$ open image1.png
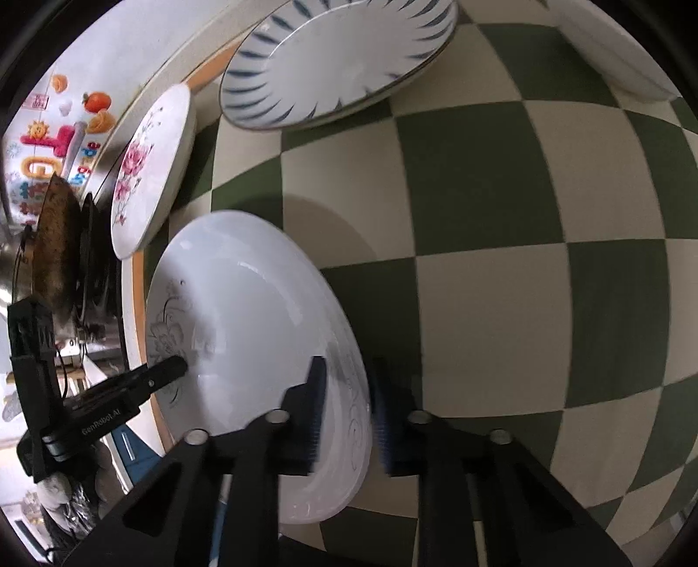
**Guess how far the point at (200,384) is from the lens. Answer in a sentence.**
The point at (200,384) is at a depth of 177 mm.

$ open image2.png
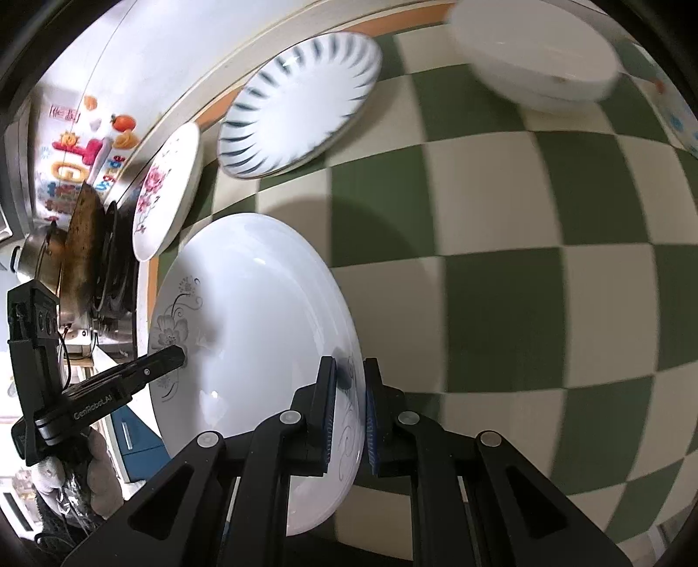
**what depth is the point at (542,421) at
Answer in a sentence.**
The range from the camera to the point at (542,421) is 107 mm.

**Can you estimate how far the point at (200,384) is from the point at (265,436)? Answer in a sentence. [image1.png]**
A string stretched from the point at (265,436) to the point at (200,384) would measure 148 mm.

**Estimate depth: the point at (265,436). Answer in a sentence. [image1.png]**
The depth of the point at (265,436) is 64 mm.

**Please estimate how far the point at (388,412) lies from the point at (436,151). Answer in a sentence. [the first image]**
Going straight from the point at (388,412) to the point at (436,151) covers 111 mm.

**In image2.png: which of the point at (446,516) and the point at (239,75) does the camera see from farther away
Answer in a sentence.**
Of the two, the point at (446,516) and the point at (239,75), the farther is the point at (239,75).

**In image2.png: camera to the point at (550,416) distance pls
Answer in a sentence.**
From where the picture was taken, the point at (550,416) is about 105 mm away.

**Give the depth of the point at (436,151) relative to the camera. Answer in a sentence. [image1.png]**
The camera is separated from the point at (436,151) by 108 mm.

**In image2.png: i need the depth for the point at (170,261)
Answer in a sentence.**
Looking through the camera, the point at (170,261) is about 291 mm away.

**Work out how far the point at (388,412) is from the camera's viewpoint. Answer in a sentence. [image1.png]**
From the look of it, the point at (388,412) is 78 mm from the camera.

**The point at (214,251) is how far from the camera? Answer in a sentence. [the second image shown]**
The z-distance from the camera to the point at (214,251) is 159 mm.

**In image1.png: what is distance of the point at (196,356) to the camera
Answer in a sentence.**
In camera coordinates, the point at (196,356) has a depth of 178 mm.

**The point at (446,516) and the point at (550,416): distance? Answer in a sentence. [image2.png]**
A string stretched from the point at (446,516) to the point at (550,416) would measure 114 mm.

